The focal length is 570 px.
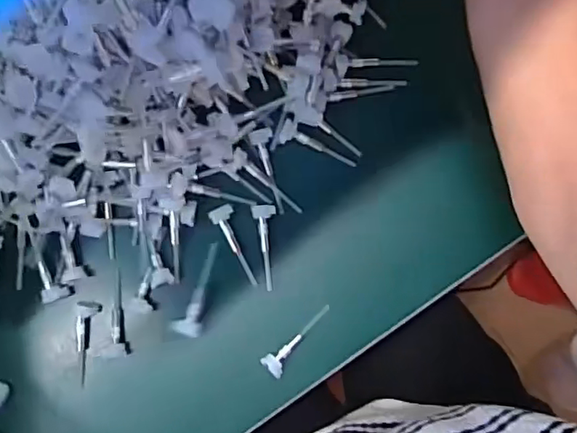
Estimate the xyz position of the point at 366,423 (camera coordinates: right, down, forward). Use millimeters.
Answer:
(73, 194, 530)

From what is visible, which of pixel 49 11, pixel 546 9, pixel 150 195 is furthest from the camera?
pixel 150 195

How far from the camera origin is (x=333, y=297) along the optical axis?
1.487ft

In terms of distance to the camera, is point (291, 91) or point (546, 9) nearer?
point (546, 9)

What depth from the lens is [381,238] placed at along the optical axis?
0.455 meters

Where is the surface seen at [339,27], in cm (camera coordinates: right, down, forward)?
(3.9, -14.5, 44.6)

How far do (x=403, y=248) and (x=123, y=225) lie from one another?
0.218 m

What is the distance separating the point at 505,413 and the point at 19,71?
0.369 metres

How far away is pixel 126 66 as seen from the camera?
1.231ft

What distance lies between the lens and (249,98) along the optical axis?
1.440 feet

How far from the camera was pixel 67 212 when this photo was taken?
1.369ft

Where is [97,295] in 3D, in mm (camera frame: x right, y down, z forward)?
(-147, 61, 432)

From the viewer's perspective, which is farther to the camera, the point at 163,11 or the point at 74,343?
the point at 74,343

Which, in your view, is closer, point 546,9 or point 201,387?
point 546,9

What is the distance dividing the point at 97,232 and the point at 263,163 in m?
0.136

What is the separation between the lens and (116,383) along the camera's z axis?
424 mm

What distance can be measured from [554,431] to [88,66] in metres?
0.341

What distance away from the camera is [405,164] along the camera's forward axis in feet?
1.489

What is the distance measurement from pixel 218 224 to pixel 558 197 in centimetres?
23.0

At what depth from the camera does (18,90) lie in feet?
1.218

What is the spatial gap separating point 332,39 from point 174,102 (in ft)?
0.432

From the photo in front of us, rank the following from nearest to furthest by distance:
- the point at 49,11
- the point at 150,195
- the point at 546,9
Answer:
1. the point at 546,9
2. the point at 49,11
3. the point at 150,195

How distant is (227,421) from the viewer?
0.427 m
